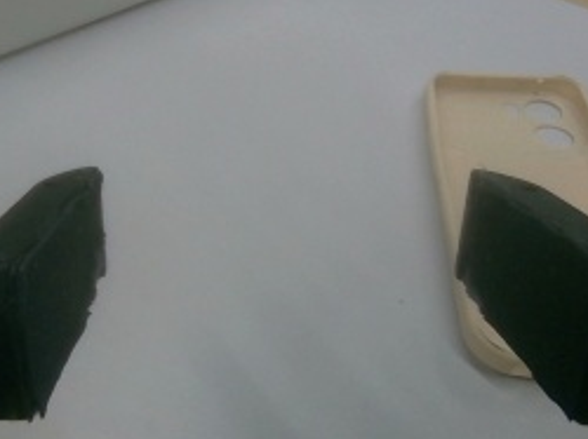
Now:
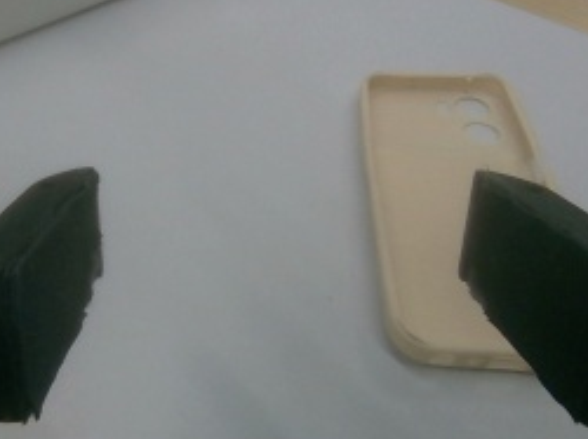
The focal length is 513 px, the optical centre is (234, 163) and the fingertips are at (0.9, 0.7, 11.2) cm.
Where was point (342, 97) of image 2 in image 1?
[405, 97]
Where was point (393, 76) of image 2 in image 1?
[460, 76]
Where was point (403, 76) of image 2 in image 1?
[470, 76]
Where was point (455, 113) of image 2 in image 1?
[525, 116]
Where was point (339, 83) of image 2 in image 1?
[402, 82]
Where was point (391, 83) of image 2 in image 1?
[458, 83]
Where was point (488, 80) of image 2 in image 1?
[561, 83]
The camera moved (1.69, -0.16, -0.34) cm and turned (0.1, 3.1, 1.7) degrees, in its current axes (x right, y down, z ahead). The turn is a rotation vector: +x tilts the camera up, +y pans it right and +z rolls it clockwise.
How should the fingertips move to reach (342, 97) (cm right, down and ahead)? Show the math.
Same point in image 1: (405, 97)
Lens distortion: small
Corrected for the turn = (405, 97) rotated by (-0.1, -3.1, -1.7) degrees = (373, 94)
Shift in x = 373 - 342 = 31 px
Pixels from centre = 373 - 234 = 139 px
Depth = (focal length * move right - pixels from centre * move ahead) / shift = (513 * 1.69 - 139 * (-0.34)) / 31 = (866.97 - (-47.26)) / 31 = 914.23 / 31 = 29.5 cm
Right of the camera = (x - centre x) * depth / focal length = (342 - 234) * 29.5 / 513 = 6.2 cm
Down from the camera = (y - centre y) * depth / focal length = (97 - 163) * 29.5 / 513 = -3.8 cm
Offset = (right, down, depth) - fingertips = (6.2, -3.8, 29.5) - (0.9, 0.7, 11.2) = (5.3, -4.5, 18.3) cm
Would the fingertips close on that exact spot? no
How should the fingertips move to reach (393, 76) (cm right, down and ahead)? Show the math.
Same point in image 1: (460, 76)
Lens distortion: small
Corrected for the turn = (460, 76) rotated by (-0.1, -3.1, -1.7) degrees = (425, 73)
Shift in x = 425 - 393 = 32 px
Pixels from centre = 425 - 234 = 191 px
Depth = (focal length * move right - pixels from centre * move ahead) / shift = (513 * 1.69 - 191 * (-0.34)) / 32 = (866.97 - (-64.94)) / 32 = 931.91 / 32 = 29.1 cm
Right of the camera = (x - centre x) * depth / focal length = (393 - 234) * 29.1 / 513 = 9.0 cm
Down from the camera = (y - centre y) * depth / focal length = (76 - 163) * 29.1 / 513 = -4.9 cm
Offset = (right, down, depth) - fingertips = (9.0, -4.9, 29.1) - (0.9, 0.7, 11.2) = (8.1, -5.6, 17.9) cm
Would the fingertips close on that exact spot? no
